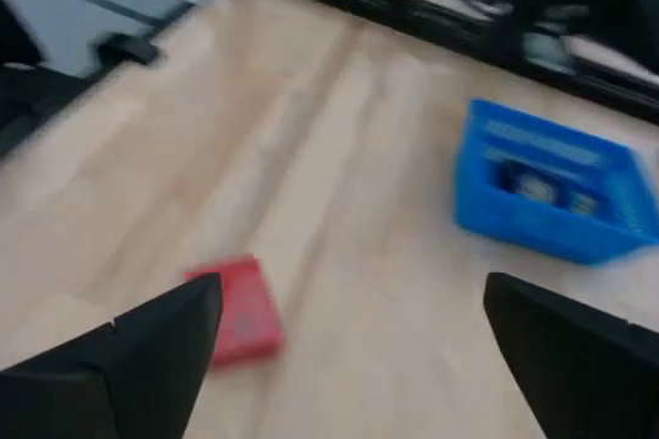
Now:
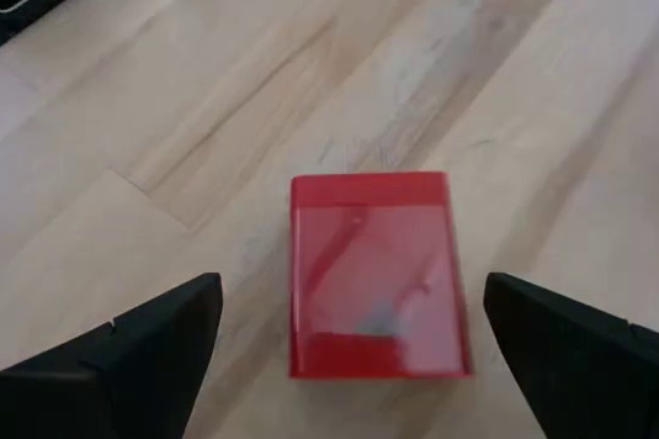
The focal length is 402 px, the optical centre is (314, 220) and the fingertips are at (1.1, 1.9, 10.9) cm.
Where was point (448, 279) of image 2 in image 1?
[266, 305]
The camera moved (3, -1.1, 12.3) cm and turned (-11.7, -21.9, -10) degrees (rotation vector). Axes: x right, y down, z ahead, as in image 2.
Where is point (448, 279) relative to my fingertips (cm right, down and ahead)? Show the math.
In image 1: (266, 305)
Lens distortion: small
Without the rotation = (266, 305) rotated by (11.7, 21.9, 10) degrees = (414, 226)
Parallax in y = 226 − 279 = -53 px
Pixels from centre = 226 − 220 = 6 px
Depth = (focal length × move down − pixels from centre × move ahead) / parallax = (402 × (-1.1) − 6 × 12.3) / (-53) = (-442.2 − 73.8) / (-53) = -516 / (-53) = 9.7 cm
Right of the camera = (x − centre x) × depth / focal length = (448 − 314) × 9.7 / 402 = 3.2 cm
Down from the camera = (y − centre y) × depth / focal length = (279 − 220) × 9.7 / 402 = 1.4 cm
Offset = (right, down, depth) − fingertips = (3.2, 1.4, 9.7) − (1.1, 1.9, 10.9) = (2.1, -0.5, -1.2) cm
Would the fingertips close on that exact spot? maybe
